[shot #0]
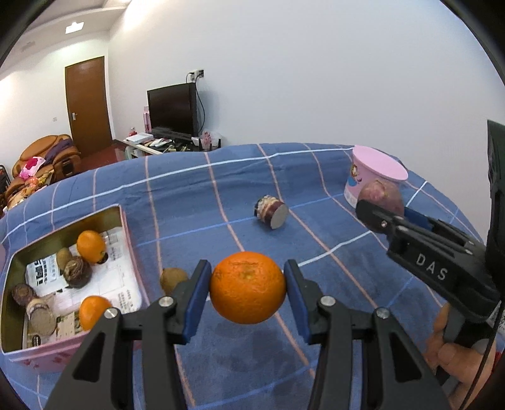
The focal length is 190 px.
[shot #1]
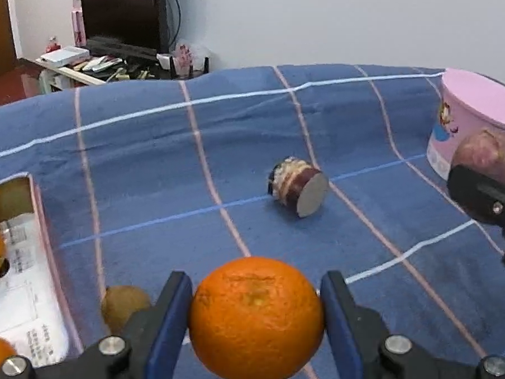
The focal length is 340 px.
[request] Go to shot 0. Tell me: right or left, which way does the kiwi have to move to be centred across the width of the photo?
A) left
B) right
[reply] B
